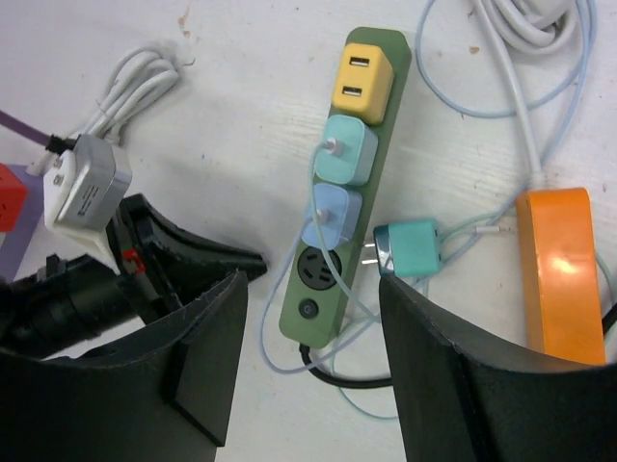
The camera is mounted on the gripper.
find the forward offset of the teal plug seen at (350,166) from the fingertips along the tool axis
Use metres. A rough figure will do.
0.11 metres in the pointing direction.
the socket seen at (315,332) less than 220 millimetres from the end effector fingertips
yep
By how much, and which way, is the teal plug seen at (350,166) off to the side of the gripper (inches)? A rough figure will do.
Around 1 inch right.
